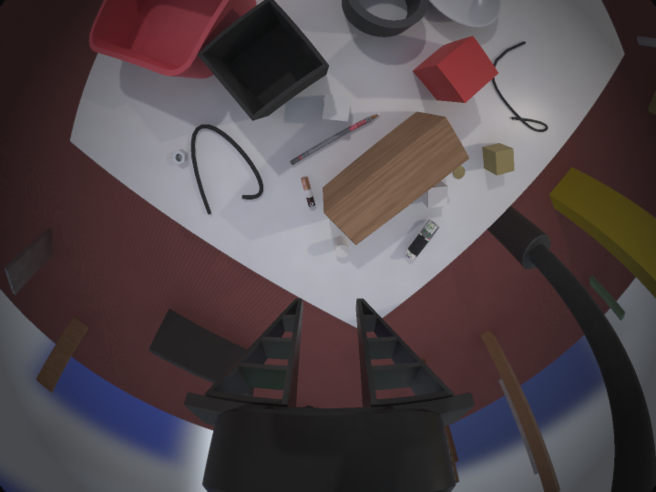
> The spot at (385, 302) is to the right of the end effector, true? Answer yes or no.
yes
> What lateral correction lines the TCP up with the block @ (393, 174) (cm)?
right 6.7 cm
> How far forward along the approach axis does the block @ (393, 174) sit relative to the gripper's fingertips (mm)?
about 163 mm
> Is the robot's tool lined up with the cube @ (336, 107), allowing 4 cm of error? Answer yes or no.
no
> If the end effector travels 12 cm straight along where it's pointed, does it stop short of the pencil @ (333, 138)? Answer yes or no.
yes
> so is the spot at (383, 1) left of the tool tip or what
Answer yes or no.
no
